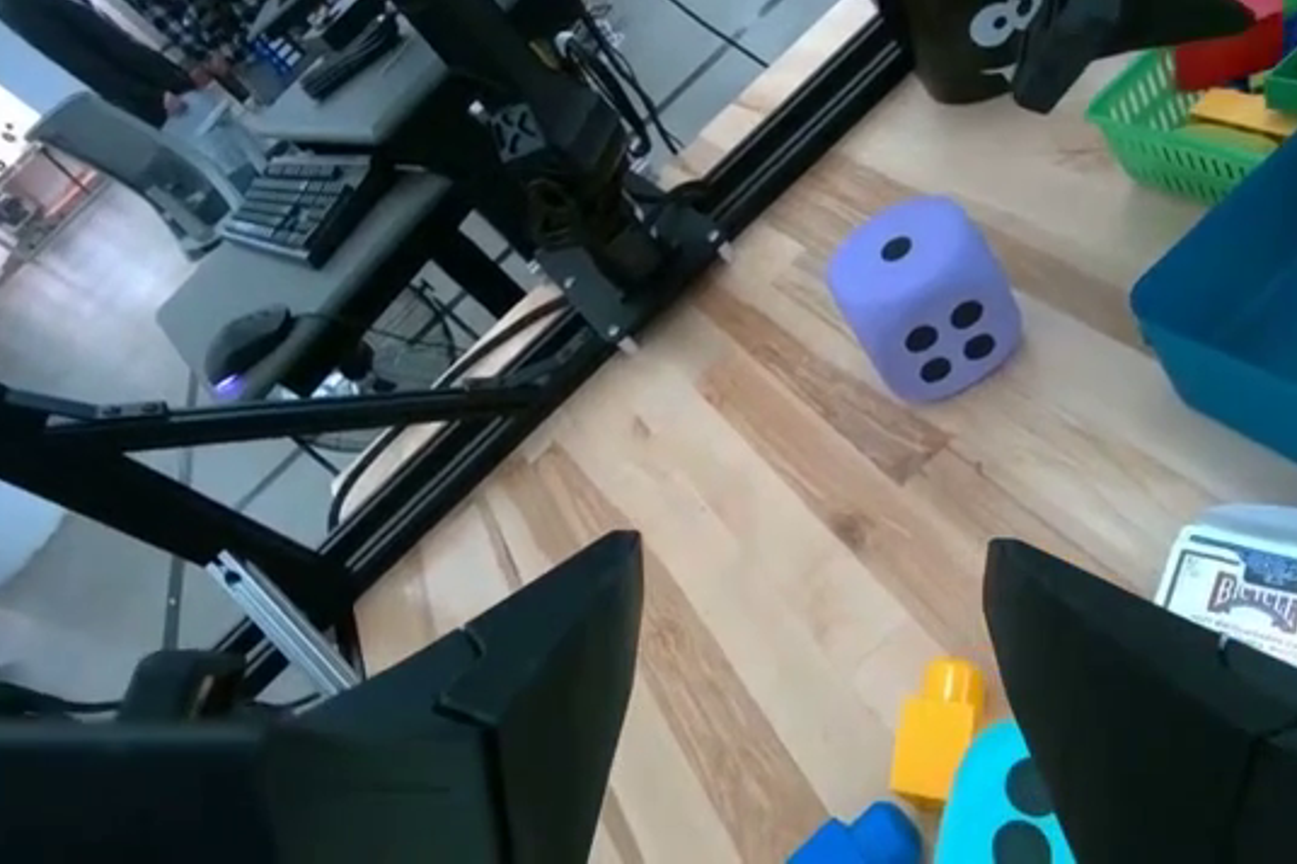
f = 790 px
Operator: On the screen, which way vertically is the small yellow plastic brick @ <942, 715> from the purple die? Up or down?
Robot: down
Operator: The gripper's maximum opening is 4 cm. Is the purple die too wide to go between the fingers?
Robot: yep
Operator: Must the small yellow plastic brick @ <942, 715> go left or right to be in the horizontal centre of the picture?
Robot: left
Operator: If the camera stays put, does the purple die need to go right or left to end up horizontally centred?
Robot: left
